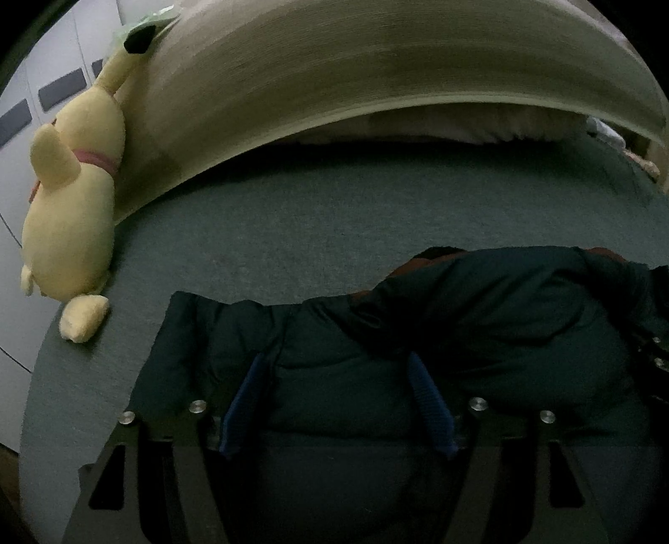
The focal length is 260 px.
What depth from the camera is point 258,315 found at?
6.01 inches

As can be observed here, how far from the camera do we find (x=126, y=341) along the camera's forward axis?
0.168 m

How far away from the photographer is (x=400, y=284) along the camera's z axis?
4.75 inches

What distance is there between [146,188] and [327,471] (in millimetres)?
486

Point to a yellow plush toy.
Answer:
(73, 209)

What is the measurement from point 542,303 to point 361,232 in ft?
0.467

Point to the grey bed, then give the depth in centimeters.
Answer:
(334,218), 22.3 centimeters

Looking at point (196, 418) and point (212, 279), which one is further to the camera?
point (212, 279)

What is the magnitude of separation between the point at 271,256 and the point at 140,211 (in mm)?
348

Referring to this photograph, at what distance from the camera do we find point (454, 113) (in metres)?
0.273

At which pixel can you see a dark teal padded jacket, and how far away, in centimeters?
(460, 319), 11.3 centimeters

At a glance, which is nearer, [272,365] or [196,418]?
[196,418]

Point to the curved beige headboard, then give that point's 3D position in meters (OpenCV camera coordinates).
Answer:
(376, 71), at (0.047, -0.227, 0.223)

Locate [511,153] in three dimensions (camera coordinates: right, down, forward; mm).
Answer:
(257, -178, 284)

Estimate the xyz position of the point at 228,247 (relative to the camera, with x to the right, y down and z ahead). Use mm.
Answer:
(-96, -23, 223)

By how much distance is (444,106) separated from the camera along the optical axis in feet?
0.873

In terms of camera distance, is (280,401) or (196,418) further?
(280,401)

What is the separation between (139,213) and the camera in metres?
0.353

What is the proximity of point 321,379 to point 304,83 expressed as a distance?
0.301 metres

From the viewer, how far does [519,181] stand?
0.232 metres

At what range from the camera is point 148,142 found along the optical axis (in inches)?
11.46
